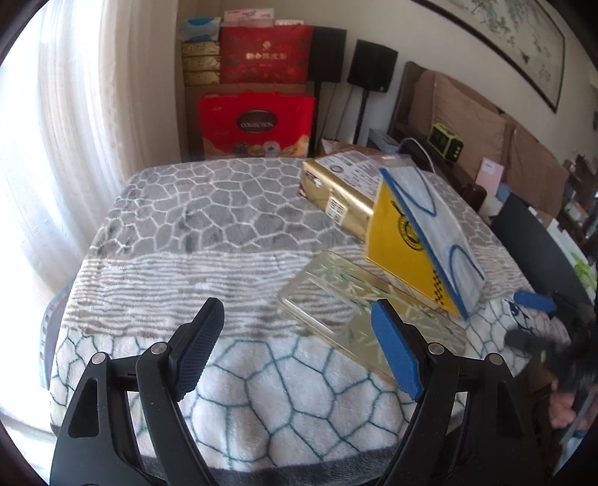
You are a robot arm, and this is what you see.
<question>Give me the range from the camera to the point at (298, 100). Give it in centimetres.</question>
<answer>57.0 cm</answer>
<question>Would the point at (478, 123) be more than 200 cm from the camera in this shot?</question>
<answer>no</answer>
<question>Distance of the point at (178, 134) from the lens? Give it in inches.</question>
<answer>19.2 in</answer>
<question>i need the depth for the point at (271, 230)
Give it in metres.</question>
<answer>0.242 m</answer>
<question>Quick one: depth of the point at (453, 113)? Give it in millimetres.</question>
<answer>729 mm</answer>
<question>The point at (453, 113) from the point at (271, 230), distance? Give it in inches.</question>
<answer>40.5 in</answer>
